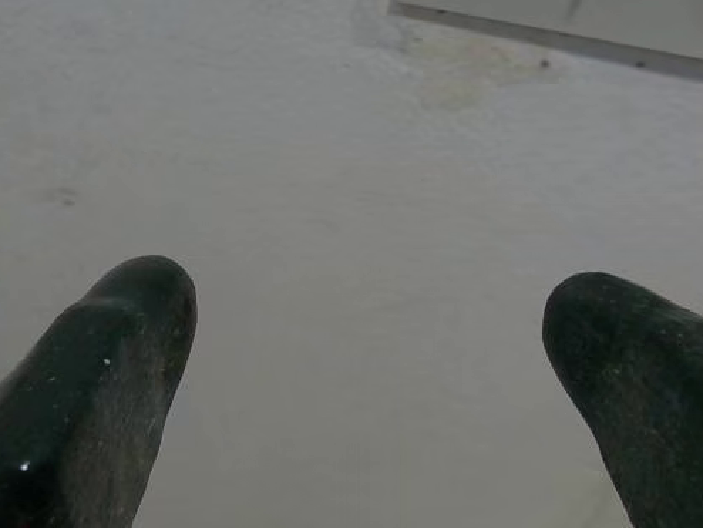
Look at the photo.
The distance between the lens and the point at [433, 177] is 362 mm.
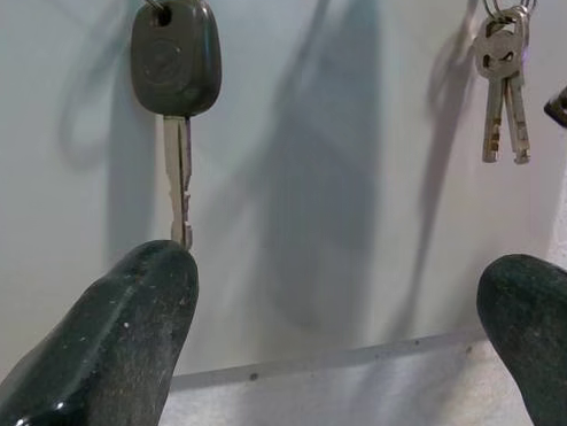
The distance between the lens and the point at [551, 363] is 75 mm.
